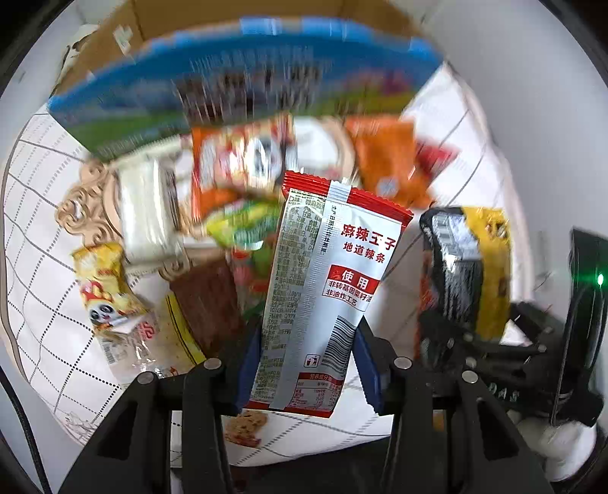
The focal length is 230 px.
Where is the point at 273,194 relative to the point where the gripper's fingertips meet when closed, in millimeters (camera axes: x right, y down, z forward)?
(-31, -98, 96)

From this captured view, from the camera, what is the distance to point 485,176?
0.899ft

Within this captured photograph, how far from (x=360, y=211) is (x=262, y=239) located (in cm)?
14.9

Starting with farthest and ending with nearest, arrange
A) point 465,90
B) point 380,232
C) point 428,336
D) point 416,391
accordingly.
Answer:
point 465,90 > point 428,336 > point 380,232 > point 416,391

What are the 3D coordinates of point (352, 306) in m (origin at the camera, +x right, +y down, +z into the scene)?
(0.022, 0.023, 0.106)

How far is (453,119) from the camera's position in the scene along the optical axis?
0.273m

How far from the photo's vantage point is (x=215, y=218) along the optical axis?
0.223m

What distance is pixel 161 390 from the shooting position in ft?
0.210

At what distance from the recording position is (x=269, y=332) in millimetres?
107

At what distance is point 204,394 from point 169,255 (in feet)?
0.632

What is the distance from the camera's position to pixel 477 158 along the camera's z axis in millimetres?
276

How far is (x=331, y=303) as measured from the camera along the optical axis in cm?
10.6

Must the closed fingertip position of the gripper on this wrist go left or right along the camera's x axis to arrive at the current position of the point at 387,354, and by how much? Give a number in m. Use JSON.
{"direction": "right", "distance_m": 0.034}

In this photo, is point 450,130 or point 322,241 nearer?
point 322,241

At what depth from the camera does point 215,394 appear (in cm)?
6.7

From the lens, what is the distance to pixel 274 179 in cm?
22.4

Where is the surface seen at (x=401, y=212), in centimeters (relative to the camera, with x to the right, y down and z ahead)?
(4.3, -2.0, 9.7)

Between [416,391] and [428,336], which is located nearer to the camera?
[416,391]

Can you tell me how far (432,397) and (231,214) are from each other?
22.4 centimetres

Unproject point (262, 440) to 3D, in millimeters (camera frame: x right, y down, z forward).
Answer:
(-68, 294, 285)

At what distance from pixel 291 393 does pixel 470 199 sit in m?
0.318

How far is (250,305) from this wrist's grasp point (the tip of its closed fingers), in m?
0.119

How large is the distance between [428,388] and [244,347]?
7.5 cm

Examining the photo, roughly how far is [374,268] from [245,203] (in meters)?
0.168

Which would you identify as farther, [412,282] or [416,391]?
[412,282]

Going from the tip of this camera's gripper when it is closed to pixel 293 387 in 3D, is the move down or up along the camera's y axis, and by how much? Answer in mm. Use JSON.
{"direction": "down", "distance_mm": 37}

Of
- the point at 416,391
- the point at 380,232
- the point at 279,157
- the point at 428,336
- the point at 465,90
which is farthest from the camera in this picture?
the point at 465,90
